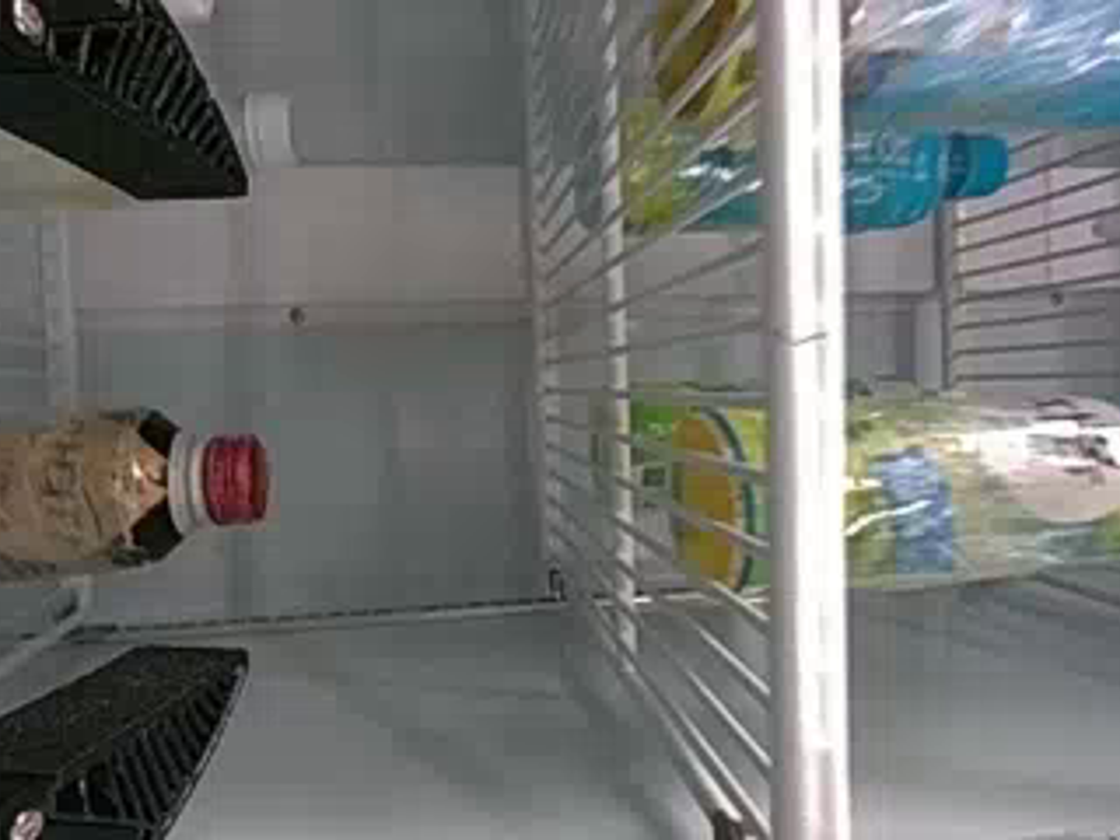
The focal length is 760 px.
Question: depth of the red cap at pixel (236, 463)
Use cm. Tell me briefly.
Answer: The distance from the camera to the red cap at pixel (236, 463) is 30.5 cm.

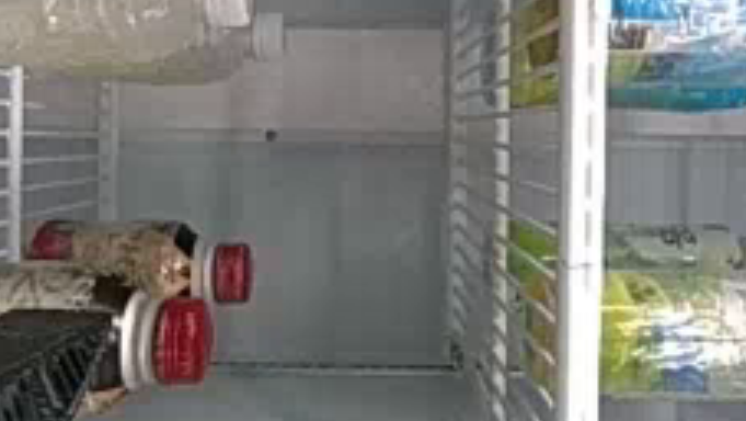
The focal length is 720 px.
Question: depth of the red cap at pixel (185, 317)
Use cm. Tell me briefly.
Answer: The distance from the camera to the red cap at pixel (185, 317) is 30.7 cm.

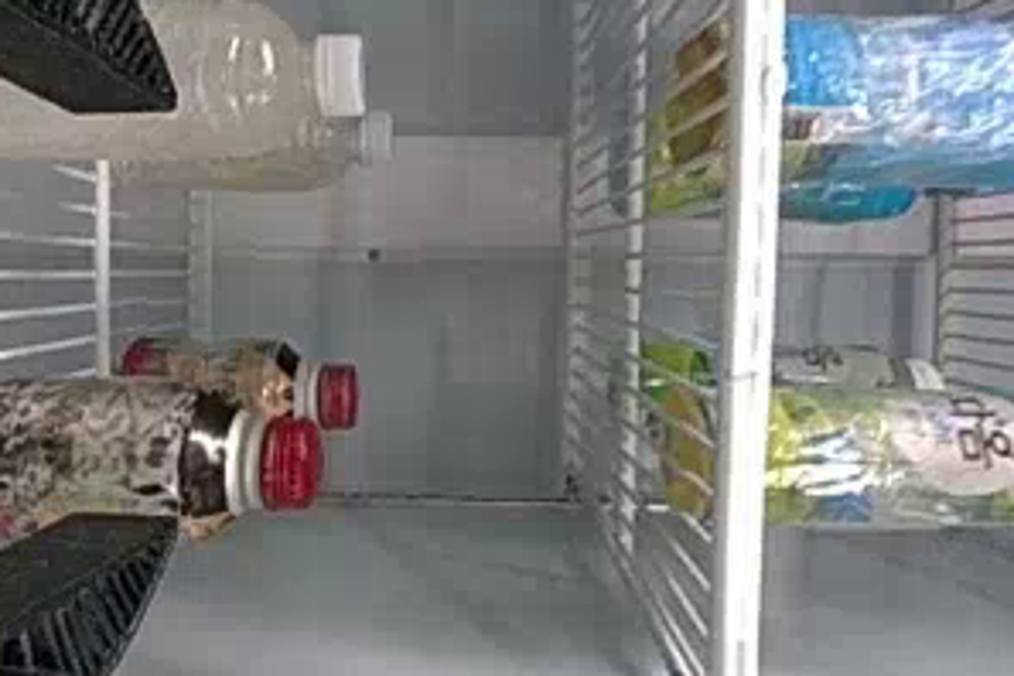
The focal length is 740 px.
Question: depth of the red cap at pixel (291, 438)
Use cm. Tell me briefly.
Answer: The distance from the camera to the red cap at pixel (291, 438) is 28.9 cm.

